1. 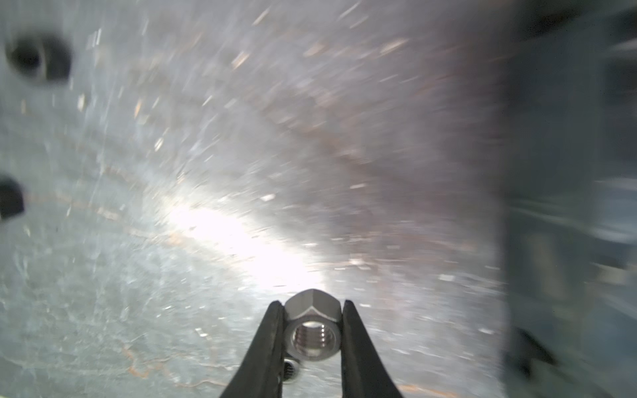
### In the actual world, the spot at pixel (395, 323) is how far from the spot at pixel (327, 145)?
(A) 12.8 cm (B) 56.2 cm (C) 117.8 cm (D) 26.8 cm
(A)

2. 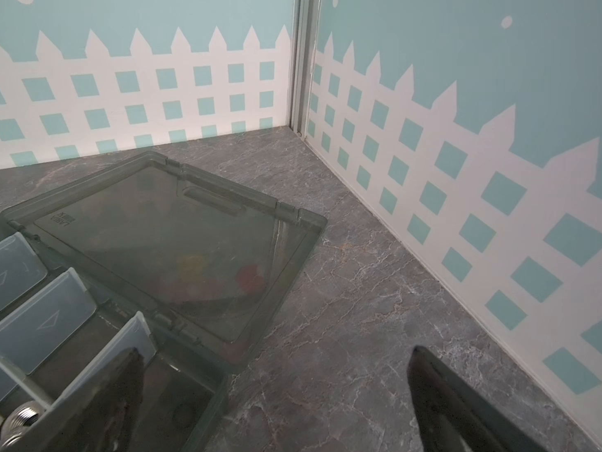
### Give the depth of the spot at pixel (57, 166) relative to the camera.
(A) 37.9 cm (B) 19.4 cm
(A)

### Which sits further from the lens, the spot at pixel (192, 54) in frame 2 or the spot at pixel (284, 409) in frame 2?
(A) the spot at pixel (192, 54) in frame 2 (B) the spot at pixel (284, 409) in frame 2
(A)

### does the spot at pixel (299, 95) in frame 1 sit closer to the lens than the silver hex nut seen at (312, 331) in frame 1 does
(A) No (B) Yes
(A)

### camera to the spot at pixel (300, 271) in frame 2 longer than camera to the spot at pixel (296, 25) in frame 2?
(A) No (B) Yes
(A)

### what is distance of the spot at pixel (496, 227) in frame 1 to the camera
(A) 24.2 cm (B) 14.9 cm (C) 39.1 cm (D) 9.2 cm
(B)

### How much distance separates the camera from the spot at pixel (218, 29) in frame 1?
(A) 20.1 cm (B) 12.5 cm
(B)

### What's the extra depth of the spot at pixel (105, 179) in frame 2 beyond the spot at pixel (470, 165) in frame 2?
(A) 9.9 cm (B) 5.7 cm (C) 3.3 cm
(B)

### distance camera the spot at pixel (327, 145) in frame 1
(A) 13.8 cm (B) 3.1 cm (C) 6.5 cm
(A)

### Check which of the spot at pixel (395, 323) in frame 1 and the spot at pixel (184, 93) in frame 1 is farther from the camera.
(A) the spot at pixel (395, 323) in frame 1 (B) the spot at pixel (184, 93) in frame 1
(A)

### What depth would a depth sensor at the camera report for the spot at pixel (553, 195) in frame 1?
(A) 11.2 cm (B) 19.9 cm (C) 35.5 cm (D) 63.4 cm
(A)

